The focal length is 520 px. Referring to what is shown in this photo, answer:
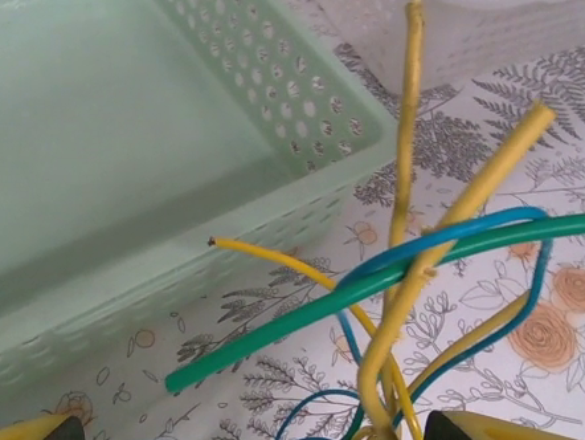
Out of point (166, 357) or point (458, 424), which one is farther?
point (166, 357)

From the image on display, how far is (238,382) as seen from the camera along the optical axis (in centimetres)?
23.9

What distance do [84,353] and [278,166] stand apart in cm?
15.2

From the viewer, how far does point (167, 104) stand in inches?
12.60

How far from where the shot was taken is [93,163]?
28.7 centimetres

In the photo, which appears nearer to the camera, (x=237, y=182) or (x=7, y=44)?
(x=237, y=182)

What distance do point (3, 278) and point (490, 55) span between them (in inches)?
12.63

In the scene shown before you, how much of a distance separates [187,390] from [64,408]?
0.055 m

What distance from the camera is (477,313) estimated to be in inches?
11.15

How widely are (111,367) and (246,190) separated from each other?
0.401 ft

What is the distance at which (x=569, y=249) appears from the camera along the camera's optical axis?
12.52 inches

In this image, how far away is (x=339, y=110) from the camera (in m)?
0.253

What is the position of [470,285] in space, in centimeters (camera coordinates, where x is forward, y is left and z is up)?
(29.2, -9.8, -3.6)

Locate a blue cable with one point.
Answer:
[479,223]

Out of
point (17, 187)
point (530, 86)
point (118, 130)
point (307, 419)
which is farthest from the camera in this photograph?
point (530, 86)

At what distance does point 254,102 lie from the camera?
0.311 metres

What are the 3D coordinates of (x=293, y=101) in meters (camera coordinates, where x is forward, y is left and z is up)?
(0.278, 0.000, 0.062)

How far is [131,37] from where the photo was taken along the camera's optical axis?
0.346 m
